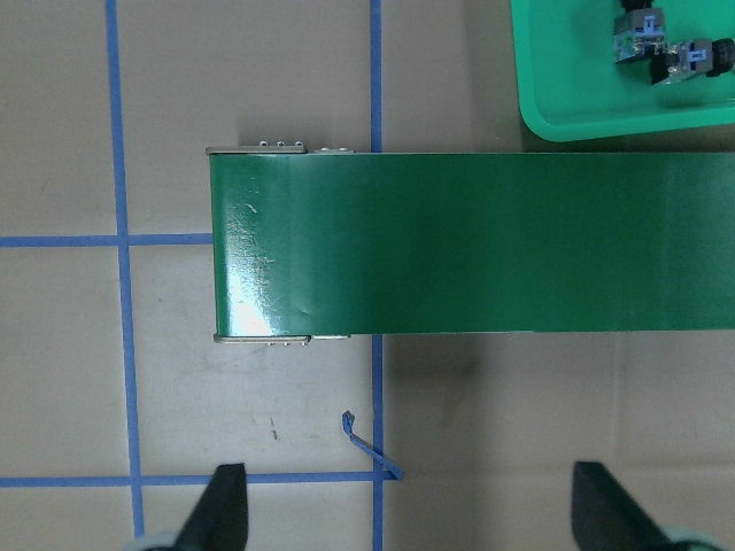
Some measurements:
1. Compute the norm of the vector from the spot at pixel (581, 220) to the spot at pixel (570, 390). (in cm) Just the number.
18.6
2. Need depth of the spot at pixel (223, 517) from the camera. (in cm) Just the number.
12.1
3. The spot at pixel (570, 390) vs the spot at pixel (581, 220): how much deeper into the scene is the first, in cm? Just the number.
9.0
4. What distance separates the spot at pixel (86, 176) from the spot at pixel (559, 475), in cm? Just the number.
54.5
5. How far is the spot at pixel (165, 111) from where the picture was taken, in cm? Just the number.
49.1
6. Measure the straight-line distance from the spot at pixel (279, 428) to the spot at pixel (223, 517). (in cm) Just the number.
41.9
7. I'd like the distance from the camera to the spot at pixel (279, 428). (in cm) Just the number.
52.5
